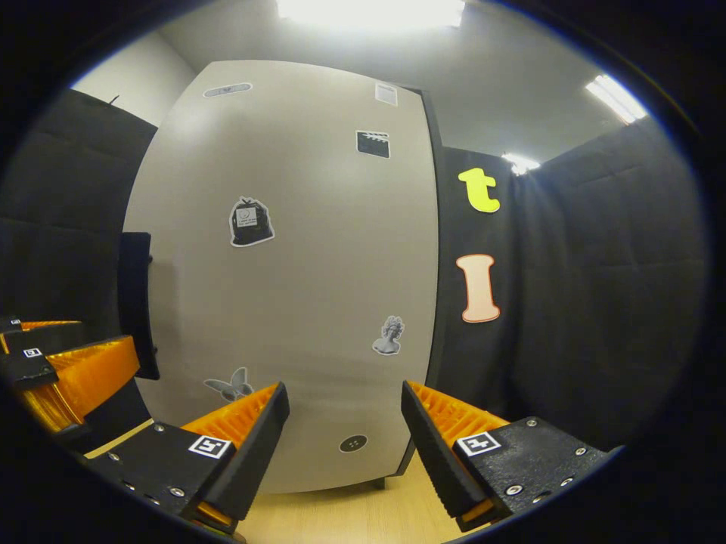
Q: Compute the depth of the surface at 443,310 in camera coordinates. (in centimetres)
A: about 29.7 cm
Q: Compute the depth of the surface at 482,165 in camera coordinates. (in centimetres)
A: about 106.7 cm
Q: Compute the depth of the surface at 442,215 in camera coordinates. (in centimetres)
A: about 29.4 cm
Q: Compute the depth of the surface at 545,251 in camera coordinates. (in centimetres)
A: about 82.1 cm
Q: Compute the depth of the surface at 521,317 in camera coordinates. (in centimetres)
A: about 85.3 cm
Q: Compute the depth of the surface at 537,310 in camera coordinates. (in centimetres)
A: about 79.7 cm
